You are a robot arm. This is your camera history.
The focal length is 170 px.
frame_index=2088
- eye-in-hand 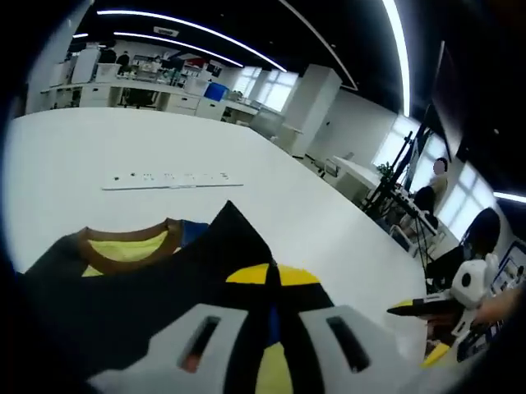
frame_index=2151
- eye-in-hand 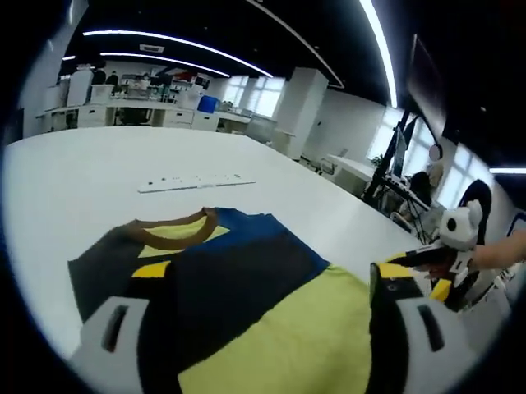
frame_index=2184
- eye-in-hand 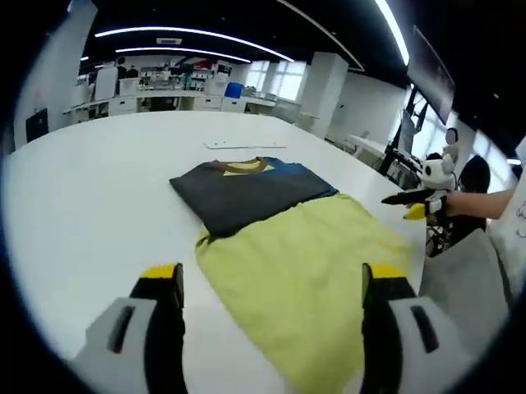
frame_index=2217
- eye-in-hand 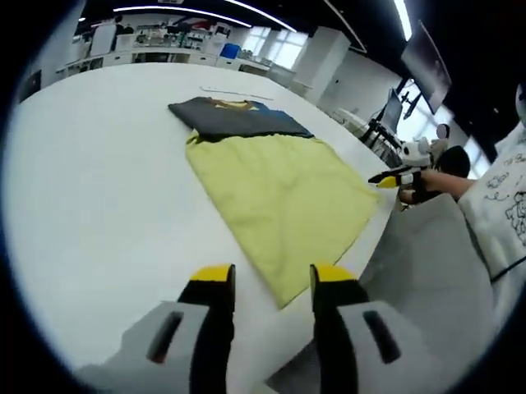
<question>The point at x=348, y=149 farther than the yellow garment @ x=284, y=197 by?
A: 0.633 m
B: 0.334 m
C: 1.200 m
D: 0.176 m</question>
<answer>B</answer>
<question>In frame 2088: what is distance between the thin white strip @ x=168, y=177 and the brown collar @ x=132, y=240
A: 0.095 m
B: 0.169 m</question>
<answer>B</answer>
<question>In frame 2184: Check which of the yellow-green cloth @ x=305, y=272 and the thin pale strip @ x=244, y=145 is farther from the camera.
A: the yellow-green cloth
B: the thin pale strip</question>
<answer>B</answer>
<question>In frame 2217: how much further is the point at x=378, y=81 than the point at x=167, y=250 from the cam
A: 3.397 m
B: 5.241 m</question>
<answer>A</answer>
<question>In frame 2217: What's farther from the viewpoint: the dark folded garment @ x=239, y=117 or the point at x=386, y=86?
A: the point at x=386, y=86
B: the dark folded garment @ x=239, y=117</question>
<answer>A</answer>
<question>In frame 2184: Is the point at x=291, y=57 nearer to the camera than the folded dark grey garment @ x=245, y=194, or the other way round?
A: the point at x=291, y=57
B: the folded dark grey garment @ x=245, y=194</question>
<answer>B</answer>
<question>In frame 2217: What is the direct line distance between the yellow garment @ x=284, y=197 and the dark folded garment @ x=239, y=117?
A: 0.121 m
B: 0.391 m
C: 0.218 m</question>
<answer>C</answer>
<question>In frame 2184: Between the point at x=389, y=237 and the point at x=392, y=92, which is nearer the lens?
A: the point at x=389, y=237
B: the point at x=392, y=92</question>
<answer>A</answer>
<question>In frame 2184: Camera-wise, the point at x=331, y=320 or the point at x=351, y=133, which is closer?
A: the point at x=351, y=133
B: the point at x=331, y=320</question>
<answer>B</answer>
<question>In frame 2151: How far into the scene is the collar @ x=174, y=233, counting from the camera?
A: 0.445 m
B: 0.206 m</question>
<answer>B</answer>
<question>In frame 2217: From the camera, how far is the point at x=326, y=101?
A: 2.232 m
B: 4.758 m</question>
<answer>B</answer>
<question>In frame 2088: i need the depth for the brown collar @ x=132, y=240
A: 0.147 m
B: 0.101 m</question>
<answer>A</answer>
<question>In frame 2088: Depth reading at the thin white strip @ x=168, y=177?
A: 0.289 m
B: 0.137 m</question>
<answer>A</answer>
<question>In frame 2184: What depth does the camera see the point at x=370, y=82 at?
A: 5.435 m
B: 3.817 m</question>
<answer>B</answer>
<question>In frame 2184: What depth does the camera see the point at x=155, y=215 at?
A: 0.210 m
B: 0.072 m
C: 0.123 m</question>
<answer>A</answer>
